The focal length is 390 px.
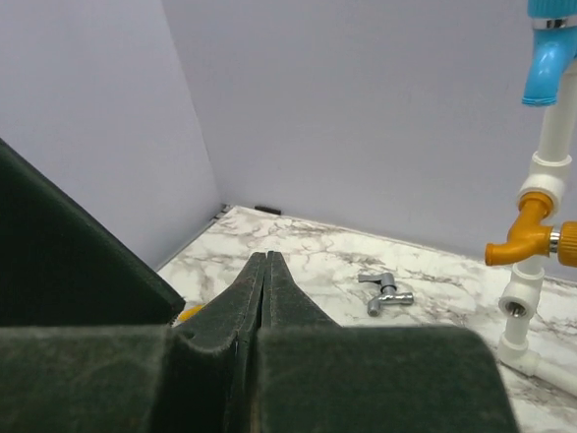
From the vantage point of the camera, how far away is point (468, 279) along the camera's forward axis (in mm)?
701

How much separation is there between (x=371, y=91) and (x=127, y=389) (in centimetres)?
70.8

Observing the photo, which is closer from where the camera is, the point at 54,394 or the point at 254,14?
the point at 54,394

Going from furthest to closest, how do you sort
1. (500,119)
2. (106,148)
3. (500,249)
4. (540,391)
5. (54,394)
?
(106,148) > (500,119) > (540,391) > (500,249) > (54,394)

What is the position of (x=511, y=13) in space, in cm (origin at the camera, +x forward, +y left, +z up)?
(51.8, -30.2, 27.5)

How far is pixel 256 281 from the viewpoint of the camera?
10.9 cm

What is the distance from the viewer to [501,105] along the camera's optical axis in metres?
0.585

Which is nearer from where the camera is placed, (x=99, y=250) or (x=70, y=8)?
(x=99, y=250)

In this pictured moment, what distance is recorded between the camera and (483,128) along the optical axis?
2.023 ft

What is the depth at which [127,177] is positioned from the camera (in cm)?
79.9

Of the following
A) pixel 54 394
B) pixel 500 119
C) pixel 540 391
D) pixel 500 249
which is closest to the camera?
pixel 54 394

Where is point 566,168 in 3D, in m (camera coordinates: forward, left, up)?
(0.376, -0.271, 0.047)

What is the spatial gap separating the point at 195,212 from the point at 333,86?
0.485 meters

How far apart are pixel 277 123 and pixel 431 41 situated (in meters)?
0.349

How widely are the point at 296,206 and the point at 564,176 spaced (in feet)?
2.010

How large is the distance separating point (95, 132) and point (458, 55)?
0.645 m

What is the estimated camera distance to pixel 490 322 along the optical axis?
61.9cm

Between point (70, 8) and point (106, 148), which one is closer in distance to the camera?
point (70, 8)

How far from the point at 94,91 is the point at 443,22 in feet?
2.000

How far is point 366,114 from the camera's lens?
2.331 ft

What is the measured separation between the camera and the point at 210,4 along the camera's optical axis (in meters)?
0.747

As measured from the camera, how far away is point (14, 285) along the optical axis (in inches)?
7.20

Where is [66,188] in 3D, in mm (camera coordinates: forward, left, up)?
(693, 406, 51)
